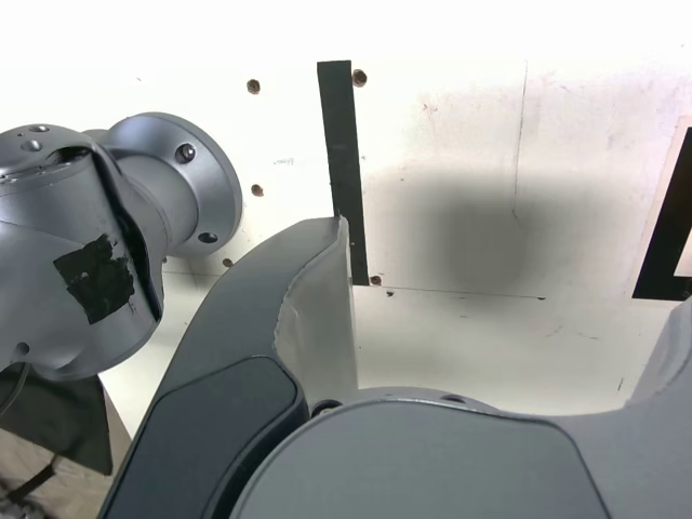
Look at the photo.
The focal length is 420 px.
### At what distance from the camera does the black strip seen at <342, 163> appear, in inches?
Looks like 10.4 inches.

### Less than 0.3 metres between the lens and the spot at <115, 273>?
yes

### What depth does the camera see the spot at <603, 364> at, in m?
That's 0.296 metres.

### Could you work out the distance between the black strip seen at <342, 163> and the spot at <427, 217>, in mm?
Roughly 64 millimetres in a straight line.

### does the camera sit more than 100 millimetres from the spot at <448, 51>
yes

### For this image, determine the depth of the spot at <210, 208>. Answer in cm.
About 28.1 centimetres.

